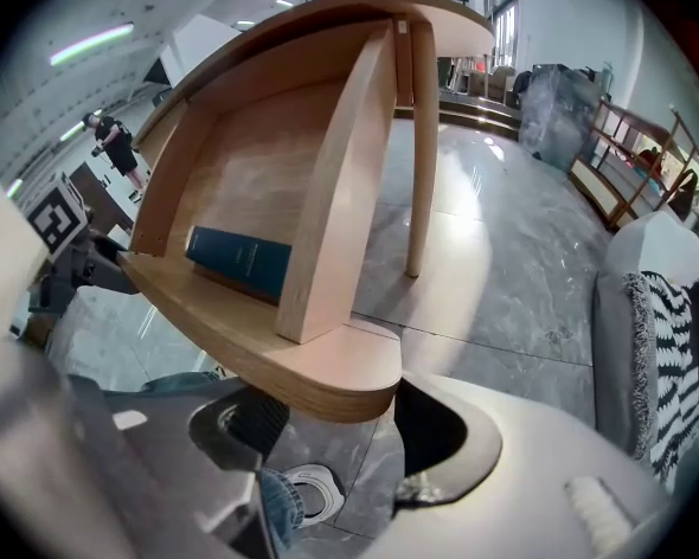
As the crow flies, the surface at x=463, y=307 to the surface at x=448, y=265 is 110 mm.
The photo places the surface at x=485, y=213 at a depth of 498 mm.
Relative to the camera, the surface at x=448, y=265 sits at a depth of 402 mm.
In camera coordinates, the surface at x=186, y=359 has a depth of 325 mm.
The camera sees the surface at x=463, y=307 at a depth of 341 mm.
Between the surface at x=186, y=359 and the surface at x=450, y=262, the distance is 705 mm.
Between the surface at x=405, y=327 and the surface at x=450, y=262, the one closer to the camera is the surface at x=405, y=327.
